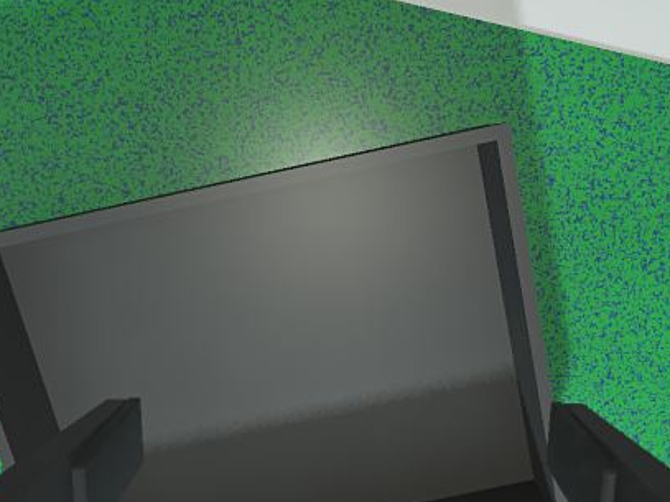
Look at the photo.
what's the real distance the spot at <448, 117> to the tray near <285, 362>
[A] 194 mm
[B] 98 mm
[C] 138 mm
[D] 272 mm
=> [C]
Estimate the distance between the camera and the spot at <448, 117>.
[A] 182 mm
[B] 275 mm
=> [B]
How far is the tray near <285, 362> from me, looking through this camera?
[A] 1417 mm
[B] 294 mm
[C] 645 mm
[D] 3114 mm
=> [B]
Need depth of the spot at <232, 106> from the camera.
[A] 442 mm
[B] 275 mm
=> [B]
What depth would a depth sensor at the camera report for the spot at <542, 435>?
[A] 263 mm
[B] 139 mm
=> [A]
